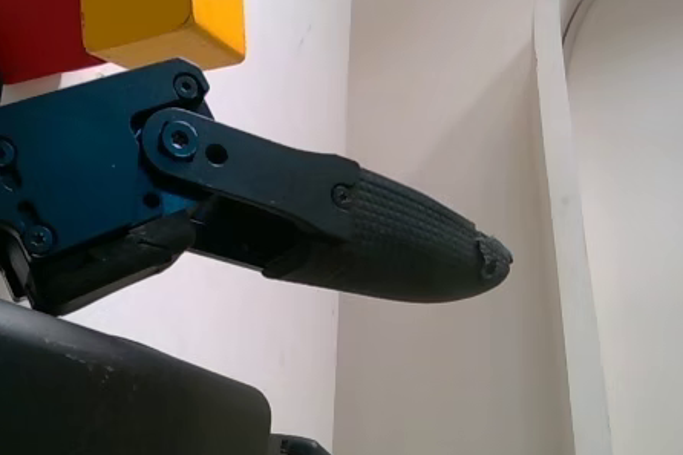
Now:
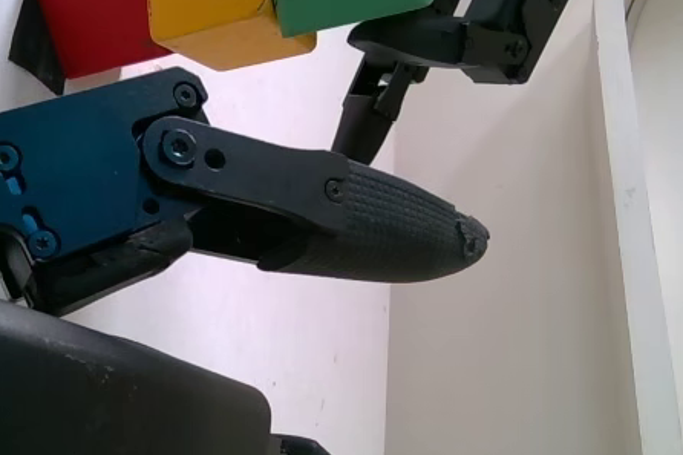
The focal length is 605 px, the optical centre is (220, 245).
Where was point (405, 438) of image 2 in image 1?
[353, 441]
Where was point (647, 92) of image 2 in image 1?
[583, 107]
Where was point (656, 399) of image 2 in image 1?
[584, 398]
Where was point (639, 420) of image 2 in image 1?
[568, 419]
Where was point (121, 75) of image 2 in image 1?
[62, 81]
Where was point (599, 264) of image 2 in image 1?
[538, 270]
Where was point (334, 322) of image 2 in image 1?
[282, 326]
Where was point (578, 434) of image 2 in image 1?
[516, 434]
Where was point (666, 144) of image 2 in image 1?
[601, 157]
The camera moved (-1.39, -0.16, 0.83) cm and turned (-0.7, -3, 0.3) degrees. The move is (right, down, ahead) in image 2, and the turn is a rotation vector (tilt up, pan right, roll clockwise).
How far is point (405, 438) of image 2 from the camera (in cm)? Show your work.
Same point in image 1: (353, 441)
Lens distortion: small
With the camera's turn undone = (353, 441) rotated by (0.7, 3, -0.3) degrees = (387, 435)
Disparity in x = 387 - 405 = -18 px
Pixels from centre = 387 - 220 = 167 px
Depth = (focal length * move right - pixels from centre * move ahead) / disparity = (605 * (-1.39) - 167 * 0.83) / (-18) = (-840.95 - 138.61) / (-18) = -979.56 / (-18) = 54.4 cm
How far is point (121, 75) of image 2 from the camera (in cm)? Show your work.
Same point in image 1: (62, 81)
Lens distortion: small
With the camera's turn undone = (62, 81) rotated by (0.7, 3, -0.3) degrees = (94, 76)
Disparity in x = 94 - 121 = -27 px
Pixels from centre = 94 - 220 = -126 px
Depth = (focal length * move right - pixels from centre * move ahead) / disparity = (605 * (-1.39) - (-126) * 0.83) / (-27) = (-840.95 - (-104.58)) / (-27) = -736.37 / (-27) = 27.3 cm
